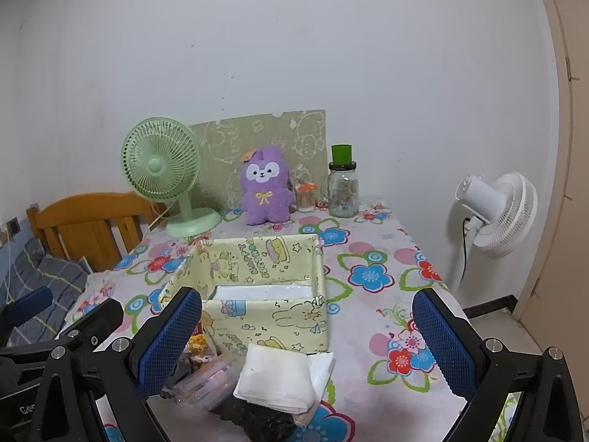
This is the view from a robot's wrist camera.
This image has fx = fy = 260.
**Question:** Looking at this photo, what's the depth of the white cloth at (274,379), in centimeters?
**Answer:** About 21.9 cm from the camera.

**Question:** I'd like to know the width of the purple plush at (267,199). Measure in centimeters.
**Answer:** Around 12.6 cm, I'd say.

**Question:** distance from camera to the purple plush at (267,199), in centimeters?
**Answer:** Roughly 67.2 cm from the viewpoint.

**Question:** Let me know the depth of the white floor fan at (503,208). Measure in centimeters.
**Answer:** Depth: 61.8 cm.

**Question:** camera to the yellow cartoon-print fabric basket at (288,323) distance pls
Measure in centimeters.
**Answer:** I'd estimate 26.7 cm.

